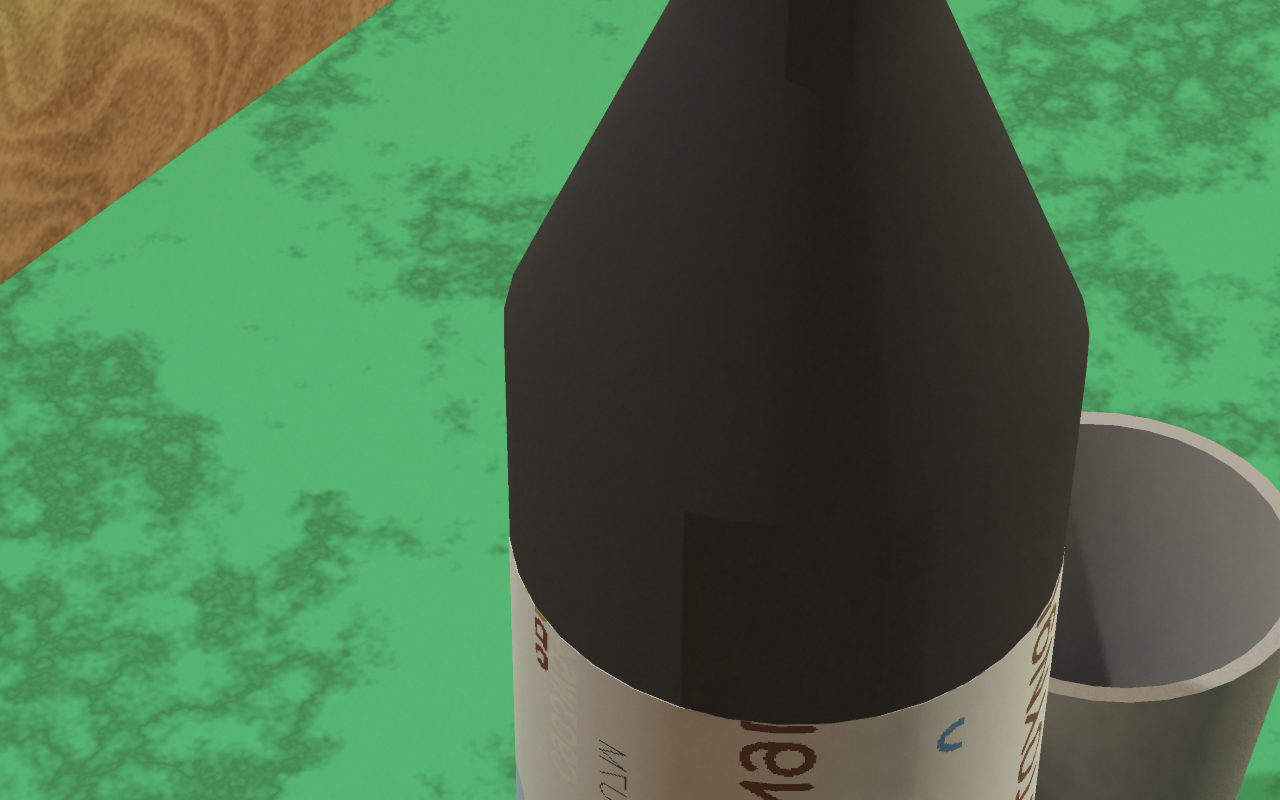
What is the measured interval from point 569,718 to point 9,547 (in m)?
0.244

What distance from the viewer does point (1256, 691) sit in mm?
547

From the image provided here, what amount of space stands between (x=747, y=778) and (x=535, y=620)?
0.036 m

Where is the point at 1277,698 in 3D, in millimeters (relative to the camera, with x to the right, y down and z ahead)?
(120, 56, 655)

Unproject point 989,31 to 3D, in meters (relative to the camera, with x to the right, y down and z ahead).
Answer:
(0.081, -0.086, 0.809)

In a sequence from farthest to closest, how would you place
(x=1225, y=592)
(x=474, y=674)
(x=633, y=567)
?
1. (x=474, y=674)
2. (x=1225, y=592)
3. (x=633, y=567)

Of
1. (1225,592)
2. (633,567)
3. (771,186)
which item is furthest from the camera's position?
(1225,592)

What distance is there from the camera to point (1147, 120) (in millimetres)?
785

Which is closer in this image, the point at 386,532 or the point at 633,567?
the point at 633,567

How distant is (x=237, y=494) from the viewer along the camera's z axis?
0.695 metres

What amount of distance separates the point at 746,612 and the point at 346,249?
1.081 ft

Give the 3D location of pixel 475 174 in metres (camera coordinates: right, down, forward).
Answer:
(-0.036, -0.050, 0.770)

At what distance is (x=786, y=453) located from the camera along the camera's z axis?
0.421 metres

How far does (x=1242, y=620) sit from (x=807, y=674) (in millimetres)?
159

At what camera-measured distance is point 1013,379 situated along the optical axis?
0.430 metres

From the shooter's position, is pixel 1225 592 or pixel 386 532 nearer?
pixel 1225 592

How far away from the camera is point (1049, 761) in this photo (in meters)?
0.549

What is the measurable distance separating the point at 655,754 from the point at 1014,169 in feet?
0.300

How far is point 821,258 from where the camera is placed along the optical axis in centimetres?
41.3

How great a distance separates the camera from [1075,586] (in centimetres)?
60.0

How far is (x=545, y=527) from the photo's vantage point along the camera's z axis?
0.450m

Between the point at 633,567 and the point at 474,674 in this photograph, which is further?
the point at 474,674
